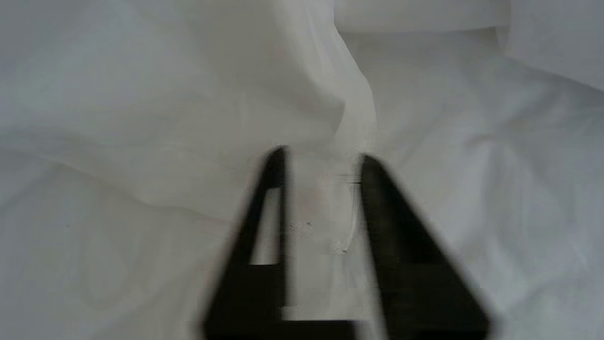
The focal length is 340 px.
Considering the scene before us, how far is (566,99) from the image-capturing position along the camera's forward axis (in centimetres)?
16.3

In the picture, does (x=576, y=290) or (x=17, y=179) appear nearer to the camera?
(x=576, y=290)

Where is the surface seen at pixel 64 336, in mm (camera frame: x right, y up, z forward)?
(-143, -100, 197)

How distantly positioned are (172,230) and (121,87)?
0.09m

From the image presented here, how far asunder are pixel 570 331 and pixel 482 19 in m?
0.14

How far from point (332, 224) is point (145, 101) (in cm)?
10.2

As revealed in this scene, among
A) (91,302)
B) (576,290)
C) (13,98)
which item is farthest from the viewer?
(91,302)

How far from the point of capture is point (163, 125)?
0.14m

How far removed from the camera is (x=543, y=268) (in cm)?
15.9

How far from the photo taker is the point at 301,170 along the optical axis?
0.15 meters

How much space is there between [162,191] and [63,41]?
7.3 centimetres

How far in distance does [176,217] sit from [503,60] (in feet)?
0.63

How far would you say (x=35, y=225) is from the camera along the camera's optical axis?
207 mm

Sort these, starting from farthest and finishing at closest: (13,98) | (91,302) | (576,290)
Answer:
(91,302) > (576,290) > (13,98)

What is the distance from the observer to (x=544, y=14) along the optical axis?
11.5 cm

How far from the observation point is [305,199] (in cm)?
15.9

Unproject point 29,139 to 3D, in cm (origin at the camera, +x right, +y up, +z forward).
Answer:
(-11.0, 1.2, 13.3)

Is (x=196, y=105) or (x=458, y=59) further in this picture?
(x=458, y=59)

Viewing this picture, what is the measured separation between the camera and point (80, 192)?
20.1 cm

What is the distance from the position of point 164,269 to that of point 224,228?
0.04 m

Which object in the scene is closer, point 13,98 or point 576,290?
point 13,98

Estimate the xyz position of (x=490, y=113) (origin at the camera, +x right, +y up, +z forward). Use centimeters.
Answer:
(9.4, 2.8, 16.9)

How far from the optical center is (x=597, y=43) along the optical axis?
0.386 ft
